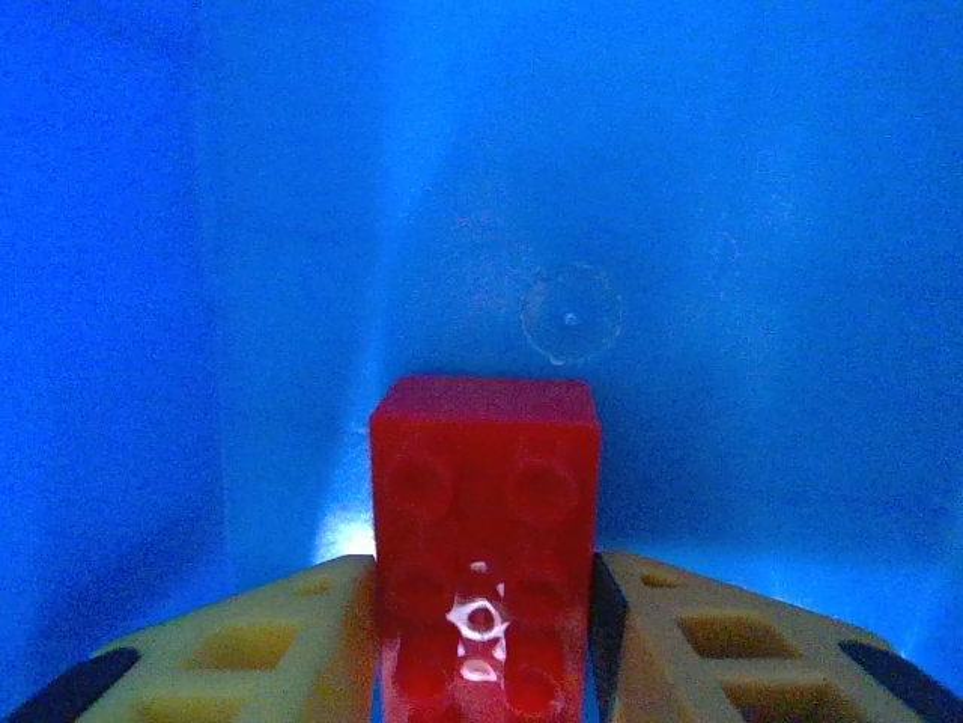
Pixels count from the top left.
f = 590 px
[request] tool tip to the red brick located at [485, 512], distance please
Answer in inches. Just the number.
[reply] 0.7
